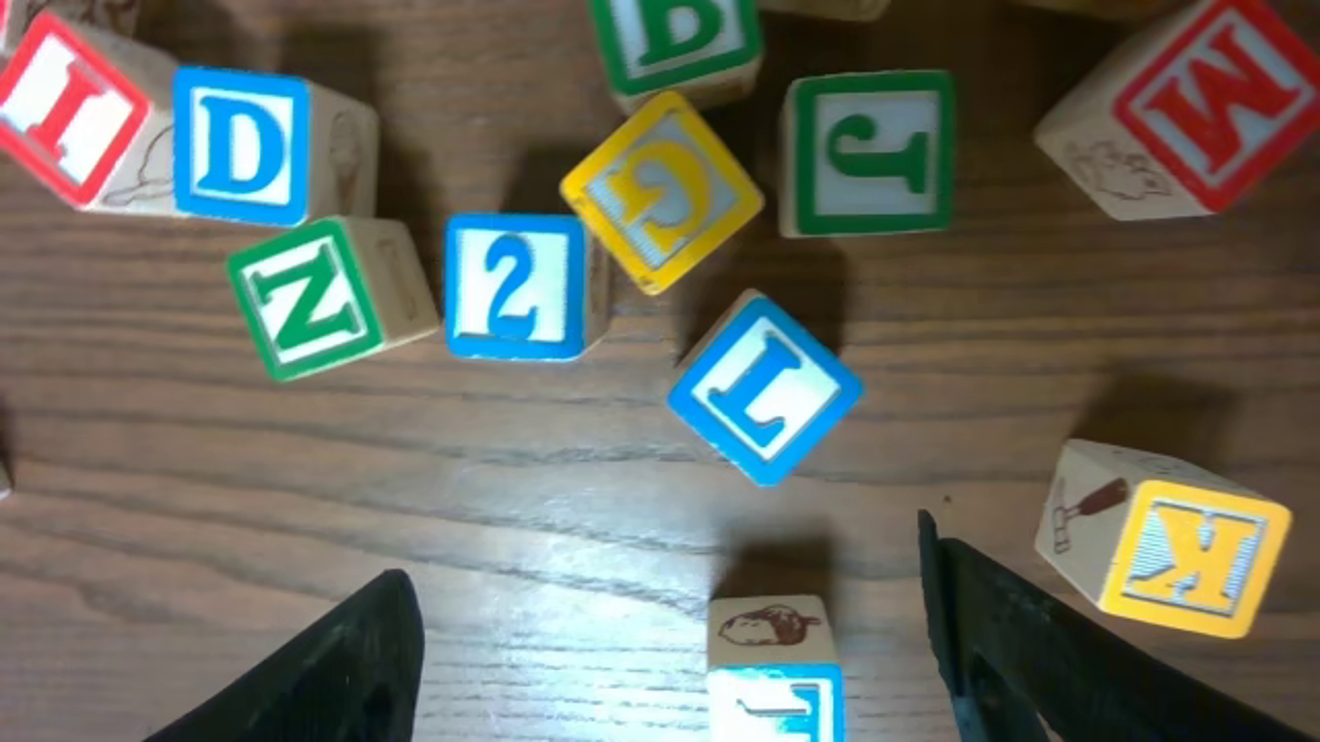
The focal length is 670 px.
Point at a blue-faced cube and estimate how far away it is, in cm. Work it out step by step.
Pixel: (764, 394)
Edge pixels: (705, 340), (818, 440)
Size in pixels = √((818 - 705)² + (440 - 340)²) = 151 px
Real size ≈ 3.1 cm
Distance from the camera = focal length · real size / size in pixels = 670 · 3.1 / 151 = 13.8 cm
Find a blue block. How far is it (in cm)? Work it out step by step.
Pixel: (240, 110)
Edge pixels: (242, 71), (242, 221)
Size in pixels = 221 - 71 = 150 px
Real size ≈ 3.0 cm
Distance from the camera = focal length · real size / size in pixels = 670 · 3.0 / 150 = 13.4 cm
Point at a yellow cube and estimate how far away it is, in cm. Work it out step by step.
Pixel: (663, 194)
Edge pixels: (604, 242), (720, 143)
Size in pixels = √((720 - 604)² + (242 - 143)²) = 153 px
Real size ≈ 3.0 cm
Distance from the camera = focal length · real size / size in pixels = 670 · 3.0 / 153 = 13.1 cm
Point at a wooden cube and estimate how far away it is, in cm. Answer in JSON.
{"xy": [1162, 536], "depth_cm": 13.5}
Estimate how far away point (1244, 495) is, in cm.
13.5
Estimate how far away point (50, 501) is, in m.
0.193
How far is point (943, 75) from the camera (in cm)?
12.5
